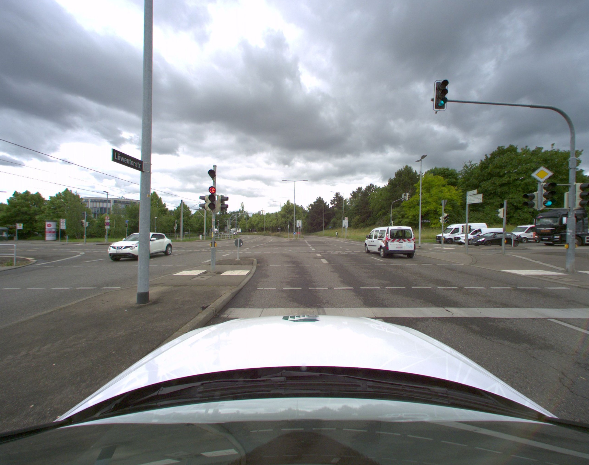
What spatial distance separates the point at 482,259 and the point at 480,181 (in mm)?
46480

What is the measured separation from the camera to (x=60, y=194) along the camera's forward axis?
54.6m

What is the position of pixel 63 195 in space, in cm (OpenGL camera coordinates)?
(-5607, 879, -5496)

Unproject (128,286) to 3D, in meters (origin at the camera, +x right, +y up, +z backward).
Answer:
(-4.73, -1.52, -6.43)

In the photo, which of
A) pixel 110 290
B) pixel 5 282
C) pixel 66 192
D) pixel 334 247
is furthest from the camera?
pixel 66 192

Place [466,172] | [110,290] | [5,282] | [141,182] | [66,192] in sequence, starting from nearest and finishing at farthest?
[141,182]
[110,290]
[5,282]
[466,172]
[66,192]

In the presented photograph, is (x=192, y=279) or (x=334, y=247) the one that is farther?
(x=334, y=247)

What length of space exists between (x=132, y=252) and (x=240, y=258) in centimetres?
654

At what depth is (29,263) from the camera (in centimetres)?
1155

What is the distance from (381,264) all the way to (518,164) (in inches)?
2011

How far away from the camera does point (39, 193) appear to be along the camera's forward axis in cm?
5710

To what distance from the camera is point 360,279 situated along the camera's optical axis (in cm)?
699

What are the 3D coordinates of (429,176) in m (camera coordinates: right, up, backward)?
(28.48, 11.57, -46.80)

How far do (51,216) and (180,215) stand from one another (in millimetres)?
26690

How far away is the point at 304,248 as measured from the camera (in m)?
20.8

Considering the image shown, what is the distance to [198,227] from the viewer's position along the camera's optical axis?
7796 cm

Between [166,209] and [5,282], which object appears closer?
[5,282]

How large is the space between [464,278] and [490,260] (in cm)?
580

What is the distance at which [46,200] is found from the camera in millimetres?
57912

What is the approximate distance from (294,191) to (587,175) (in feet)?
172

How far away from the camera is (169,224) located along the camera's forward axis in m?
63.2

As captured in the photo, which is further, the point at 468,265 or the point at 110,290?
the point at 468,265

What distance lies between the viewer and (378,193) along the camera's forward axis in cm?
6095
